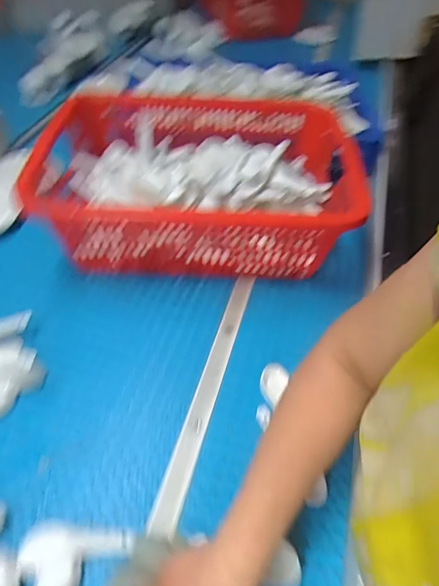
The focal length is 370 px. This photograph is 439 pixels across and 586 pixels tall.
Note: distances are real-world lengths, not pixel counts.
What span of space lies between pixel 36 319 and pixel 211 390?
29.5 cm

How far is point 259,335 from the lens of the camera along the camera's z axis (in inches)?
23.42

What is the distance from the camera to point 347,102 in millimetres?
930

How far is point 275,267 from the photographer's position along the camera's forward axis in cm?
63.9

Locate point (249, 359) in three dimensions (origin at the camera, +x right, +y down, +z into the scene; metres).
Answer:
(0.046, 0.101, 0.570)

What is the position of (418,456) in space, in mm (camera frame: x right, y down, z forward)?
(128, 105, 239)

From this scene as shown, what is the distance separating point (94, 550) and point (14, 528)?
0.311ft

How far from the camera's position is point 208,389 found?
525 millimetres

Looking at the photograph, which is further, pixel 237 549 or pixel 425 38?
pixel 425 38

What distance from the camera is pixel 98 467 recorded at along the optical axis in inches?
18.24

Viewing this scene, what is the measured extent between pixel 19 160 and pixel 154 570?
809 millimetres

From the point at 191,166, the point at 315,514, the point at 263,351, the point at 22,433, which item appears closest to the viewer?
the point at 315,514

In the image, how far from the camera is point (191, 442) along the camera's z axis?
18.93 inches

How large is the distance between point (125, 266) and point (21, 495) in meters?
0.356

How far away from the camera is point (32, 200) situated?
0.545 meters

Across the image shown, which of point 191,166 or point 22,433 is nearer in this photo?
point 22,433

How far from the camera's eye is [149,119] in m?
0.763

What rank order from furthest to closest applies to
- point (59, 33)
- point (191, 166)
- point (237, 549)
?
point (59, 33), point (191, 166), point (237, 549)

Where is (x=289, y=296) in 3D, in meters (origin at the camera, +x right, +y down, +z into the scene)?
(0.122, 0.007, 0.649)

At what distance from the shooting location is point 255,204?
0.599 m

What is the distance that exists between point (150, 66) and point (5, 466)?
947 mm

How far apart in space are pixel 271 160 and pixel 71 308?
416 millimetres

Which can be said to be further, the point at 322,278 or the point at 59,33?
the point at 59,33
